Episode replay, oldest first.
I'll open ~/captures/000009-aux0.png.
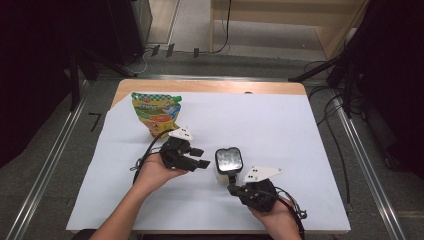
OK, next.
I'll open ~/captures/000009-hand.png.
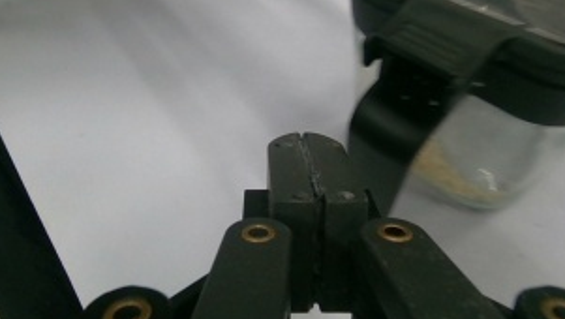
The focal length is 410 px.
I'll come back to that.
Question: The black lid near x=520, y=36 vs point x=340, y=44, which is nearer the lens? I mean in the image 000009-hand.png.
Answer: The black lid near x=520, y=36.

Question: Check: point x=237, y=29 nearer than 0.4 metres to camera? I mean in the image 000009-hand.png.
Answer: Yes.

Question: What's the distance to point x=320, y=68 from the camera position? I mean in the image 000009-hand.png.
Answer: 0.20 metres.

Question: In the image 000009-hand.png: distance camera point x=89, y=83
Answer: 0.22 metres.

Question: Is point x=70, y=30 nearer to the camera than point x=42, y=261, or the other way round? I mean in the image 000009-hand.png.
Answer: Point x=42, y=261.

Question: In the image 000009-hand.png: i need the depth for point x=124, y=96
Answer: 0.21 metres.

